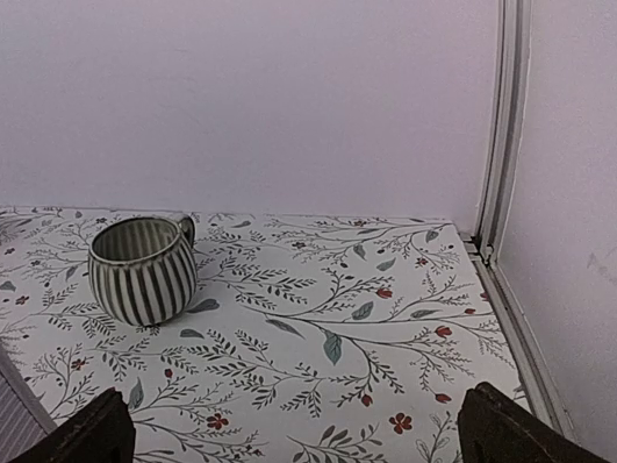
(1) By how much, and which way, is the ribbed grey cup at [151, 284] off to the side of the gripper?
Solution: 114 millimeters left
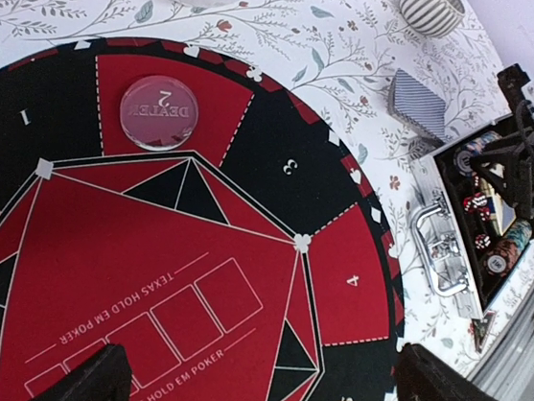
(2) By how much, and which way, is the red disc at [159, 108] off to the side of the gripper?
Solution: 77 millimeters left
